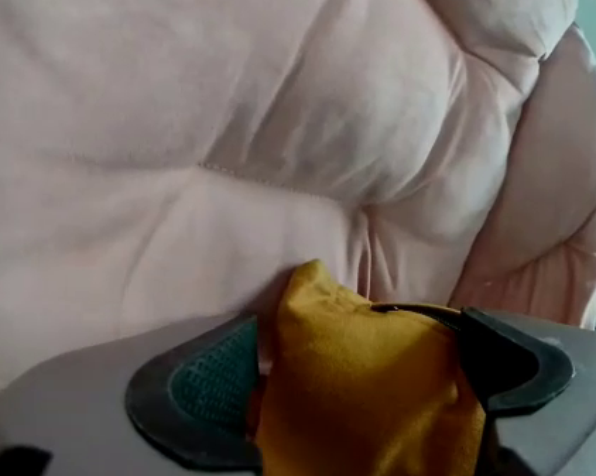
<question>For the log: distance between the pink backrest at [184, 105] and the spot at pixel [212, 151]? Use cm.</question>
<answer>2.4cm</answer>
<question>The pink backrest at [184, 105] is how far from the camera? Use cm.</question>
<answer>6.0cm</answer>
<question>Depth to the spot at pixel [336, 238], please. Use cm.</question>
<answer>13.6cm</answer>
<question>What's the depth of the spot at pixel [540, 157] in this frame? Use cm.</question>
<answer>11.1cm</answer>
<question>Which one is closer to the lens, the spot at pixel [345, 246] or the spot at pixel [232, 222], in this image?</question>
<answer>The spot at pixel [232, 222]</answer>
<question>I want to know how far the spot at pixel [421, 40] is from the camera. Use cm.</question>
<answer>6.8cm</answer>
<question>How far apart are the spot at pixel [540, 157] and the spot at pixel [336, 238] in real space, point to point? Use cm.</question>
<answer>22.1cm</answer>
